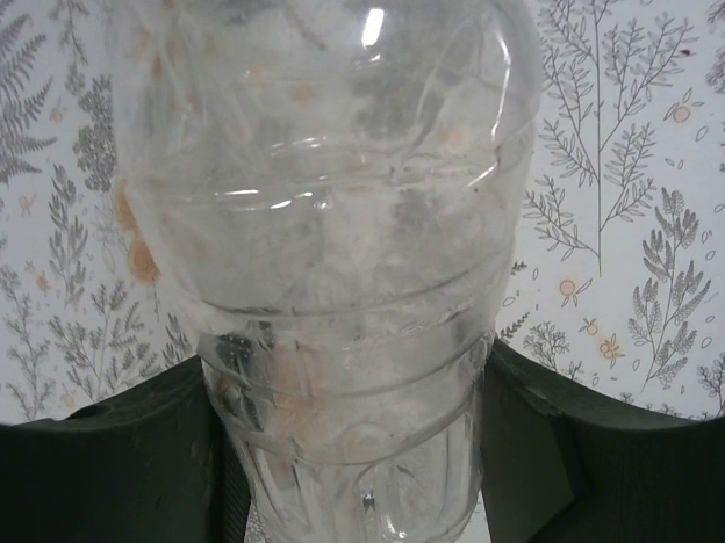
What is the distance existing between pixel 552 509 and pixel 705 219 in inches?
9.35

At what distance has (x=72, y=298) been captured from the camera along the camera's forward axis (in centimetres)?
34.8

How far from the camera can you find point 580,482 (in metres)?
0.061

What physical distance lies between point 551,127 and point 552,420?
224mm

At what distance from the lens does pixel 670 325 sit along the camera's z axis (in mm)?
251

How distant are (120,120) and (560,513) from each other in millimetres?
351

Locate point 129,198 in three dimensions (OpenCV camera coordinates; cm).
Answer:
(-16.8, -5.2, 32.5)

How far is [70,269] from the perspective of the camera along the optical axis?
1.132 ft

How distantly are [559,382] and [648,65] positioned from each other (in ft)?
0.741

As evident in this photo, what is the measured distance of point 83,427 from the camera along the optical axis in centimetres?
6.1

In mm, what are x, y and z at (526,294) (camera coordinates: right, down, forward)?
(97, 13, 268)

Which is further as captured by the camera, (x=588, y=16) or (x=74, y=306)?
(x=74, y=306)

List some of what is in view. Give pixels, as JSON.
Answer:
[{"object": "plain clear bottle", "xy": [331, 282]}]

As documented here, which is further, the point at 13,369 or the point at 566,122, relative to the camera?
the point at 13,369

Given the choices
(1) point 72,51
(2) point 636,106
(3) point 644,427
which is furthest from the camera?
(1) point 72,51

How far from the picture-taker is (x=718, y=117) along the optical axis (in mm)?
234

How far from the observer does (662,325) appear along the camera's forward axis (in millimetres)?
252

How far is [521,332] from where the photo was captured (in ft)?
0.889
